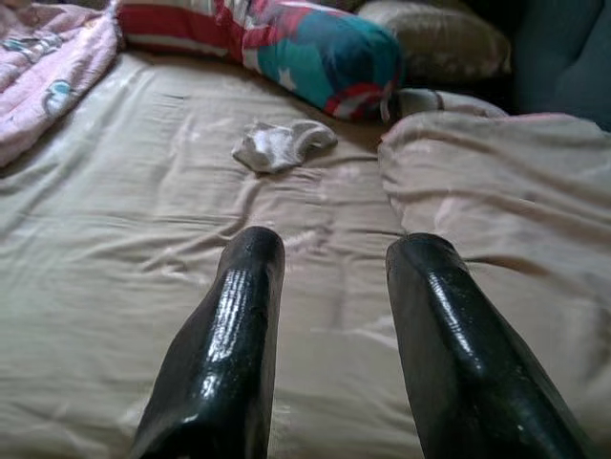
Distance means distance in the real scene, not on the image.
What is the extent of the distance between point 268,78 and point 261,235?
98.1cm

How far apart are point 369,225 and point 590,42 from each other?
0.590 meters

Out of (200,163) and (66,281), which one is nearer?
(66,281)

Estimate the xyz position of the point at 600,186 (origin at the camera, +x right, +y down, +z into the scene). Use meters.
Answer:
(0.401, -0.058, 0.514)

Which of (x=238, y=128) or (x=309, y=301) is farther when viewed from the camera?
(x=238, y=128)

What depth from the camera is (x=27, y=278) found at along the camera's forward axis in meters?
0.487

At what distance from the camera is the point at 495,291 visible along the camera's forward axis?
400 mm

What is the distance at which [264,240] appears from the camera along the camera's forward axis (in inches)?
3.59

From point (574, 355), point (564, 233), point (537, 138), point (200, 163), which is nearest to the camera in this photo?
point (574, 355)

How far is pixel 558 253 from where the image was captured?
16.58 inches

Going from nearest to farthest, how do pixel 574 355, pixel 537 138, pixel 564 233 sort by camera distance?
pixel 574 355, pixel 564 233, pixel 537 138

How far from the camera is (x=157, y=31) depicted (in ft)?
3.414

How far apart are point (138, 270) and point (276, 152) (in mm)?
345

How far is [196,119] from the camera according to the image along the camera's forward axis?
839mm

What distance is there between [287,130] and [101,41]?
1.920 ft

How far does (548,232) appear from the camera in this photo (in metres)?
0.451

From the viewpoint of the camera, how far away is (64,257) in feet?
1.710

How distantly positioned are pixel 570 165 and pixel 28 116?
92.7cm

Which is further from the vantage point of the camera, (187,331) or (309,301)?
(309,301)

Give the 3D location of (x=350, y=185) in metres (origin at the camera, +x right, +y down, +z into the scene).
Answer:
(0.083, -0.080, 0.710)

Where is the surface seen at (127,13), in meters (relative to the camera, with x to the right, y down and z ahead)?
(-0.485, -0.587, 1.037)

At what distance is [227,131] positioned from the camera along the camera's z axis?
0.812 m

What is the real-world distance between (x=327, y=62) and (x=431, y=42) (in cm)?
33.1
